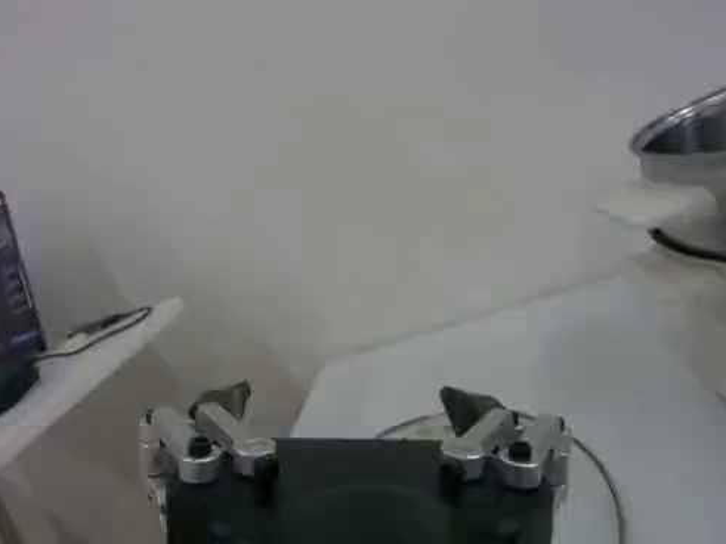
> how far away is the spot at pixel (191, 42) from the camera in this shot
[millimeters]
671 mm
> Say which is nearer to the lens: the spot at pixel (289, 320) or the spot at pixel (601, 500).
the spot at pixel (601, 500)
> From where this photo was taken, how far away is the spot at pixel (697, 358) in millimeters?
431 mm
